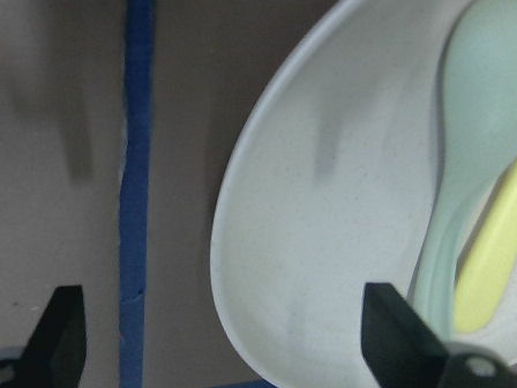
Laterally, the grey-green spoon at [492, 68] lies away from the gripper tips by 8.7 centimetres right.
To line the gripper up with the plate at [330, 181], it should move 4.2 centimetres right and 2.6 centimetres up.
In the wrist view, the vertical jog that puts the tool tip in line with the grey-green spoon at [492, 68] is 6.8 centimetres up.
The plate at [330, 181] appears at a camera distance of 20.2 centimetres.
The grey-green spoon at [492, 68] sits 17.4 centimetres from the camera.
